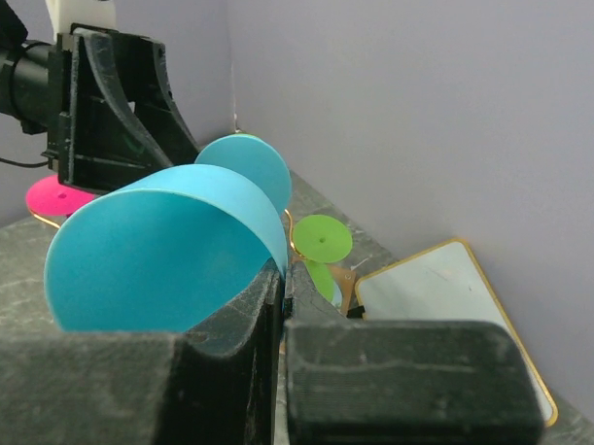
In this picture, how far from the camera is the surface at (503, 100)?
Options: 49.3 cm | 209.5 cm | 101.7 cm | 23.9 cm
49.3 cm
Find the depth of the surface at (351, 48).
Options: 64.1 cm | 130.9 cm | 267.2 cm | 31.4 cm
64.1 cm
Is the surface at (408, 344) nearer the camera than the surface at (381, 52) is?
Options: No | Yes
Yes
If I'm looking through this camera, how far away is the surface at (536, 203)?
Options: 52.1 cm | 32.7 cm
52.1 cm
